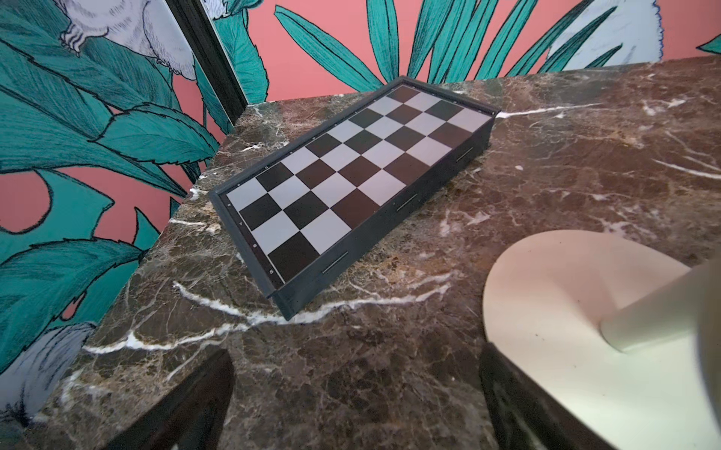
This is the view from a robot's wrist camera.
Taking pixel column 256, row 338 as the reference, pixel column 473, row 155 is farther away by 6.7 centimetres.
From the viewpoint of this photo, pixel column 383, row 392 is 14.7 centimetres away.
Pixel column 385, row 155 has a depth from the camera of 22.1 centimetres.
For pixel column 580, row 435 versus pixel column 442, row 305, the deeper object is pixel column 442, row 305.
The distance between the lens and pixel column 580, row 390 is 13.0 centimetres.
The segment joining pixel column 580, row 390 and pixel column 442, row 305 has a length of 7.6 centimetres.
